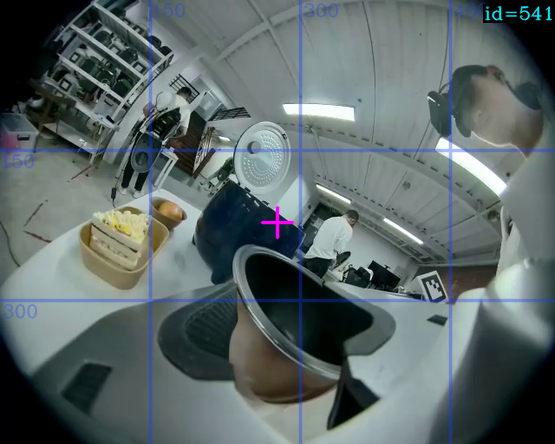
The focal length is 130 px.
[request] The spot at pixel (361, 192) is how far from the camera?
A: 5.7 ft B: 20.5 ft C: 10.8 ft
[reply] C
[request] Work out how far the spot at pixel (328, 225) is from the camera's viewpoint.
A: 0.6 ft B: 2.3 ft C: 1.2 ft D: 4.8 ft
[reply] D
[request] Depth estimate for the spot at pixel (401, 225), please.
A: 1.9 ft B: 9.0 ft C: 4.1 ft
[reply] B
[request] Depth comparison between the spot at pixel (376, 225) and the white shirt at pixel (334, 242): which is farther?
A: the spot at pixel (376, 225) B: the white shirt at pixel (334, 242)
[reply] A
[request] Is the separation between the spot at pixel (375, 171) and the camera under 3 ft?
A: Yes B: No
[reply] B
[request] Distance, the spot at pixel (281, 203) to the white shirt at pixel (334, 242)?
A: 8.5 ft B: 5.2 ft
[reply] A
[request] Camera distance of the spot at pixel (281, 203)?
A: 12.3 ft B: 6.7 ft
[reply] A
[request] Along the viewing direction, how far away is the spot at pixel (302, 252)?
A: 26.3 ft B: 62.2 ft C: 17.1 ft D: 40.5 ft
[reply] C
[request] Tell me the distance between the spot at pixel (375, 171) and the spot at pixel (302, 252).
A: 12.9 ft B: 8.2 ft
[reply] A
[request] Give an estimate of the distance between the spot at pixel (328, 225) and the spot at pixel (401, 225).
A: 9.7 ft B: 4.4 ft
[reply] A
